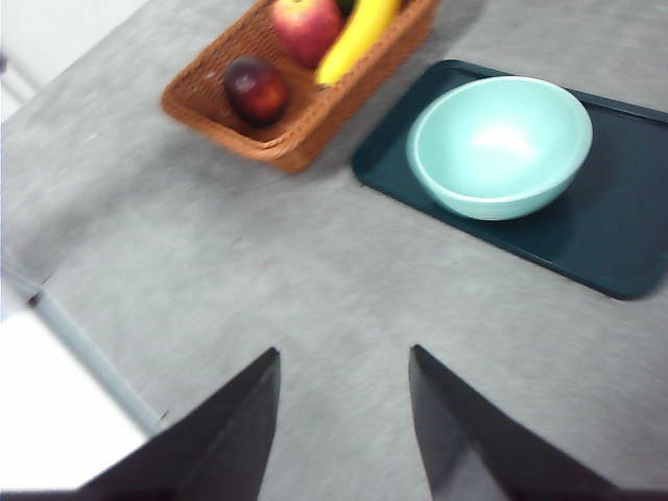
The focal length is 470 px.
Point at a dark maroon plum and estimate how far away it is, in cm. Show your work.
Location: (256, 91)
Endpoints: (234, 111), (277, 68)
Apparent size = √((277 − 234)² + (111 − 68)²) = 61 px
Physical size ≈ 6.0 cm
Depth = focal length × physical size / apparent size = 470 × 6.0 / 61 = 46.2 cm
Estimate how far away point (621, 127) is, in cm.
38.0
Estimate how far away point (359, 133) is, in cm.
46.4
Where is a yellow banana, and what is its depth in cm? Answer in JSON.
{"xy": [355, 40], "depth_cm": 45.6}
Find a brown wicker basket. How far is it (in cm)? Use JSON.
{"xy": [210, 101], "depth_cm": 51.4}
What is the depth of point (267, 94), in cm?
46.3
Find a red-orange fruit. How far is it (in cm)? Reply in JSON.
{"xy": [305, 25], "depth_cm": 48.0}
